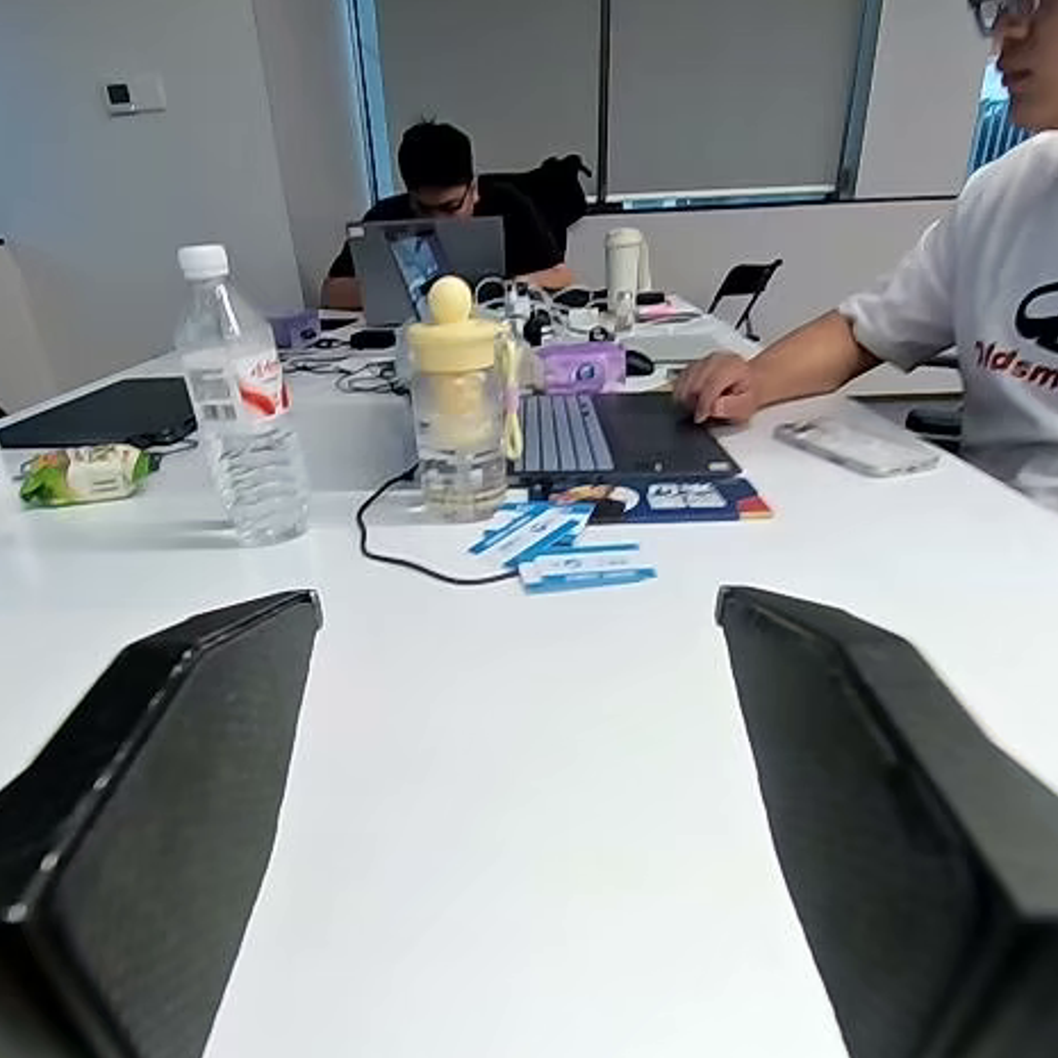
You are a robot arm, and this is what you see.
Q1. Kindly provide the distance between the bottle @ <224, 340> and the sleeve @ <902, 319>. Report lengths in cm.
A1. 82.1 cm

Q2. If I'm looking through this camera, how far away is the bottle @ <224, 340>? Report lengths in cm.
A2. 52.4 cm

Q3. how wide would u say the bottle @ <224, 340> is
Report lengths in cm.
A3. 7.2 cm

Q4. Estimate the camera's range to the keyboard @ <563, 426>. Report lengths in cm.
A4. 85.9 cm

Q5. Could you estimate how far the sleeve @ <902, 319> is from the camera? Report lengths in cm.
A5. 89.9 cm

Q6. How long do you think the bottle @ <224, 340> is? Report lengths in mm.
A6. 232 mm

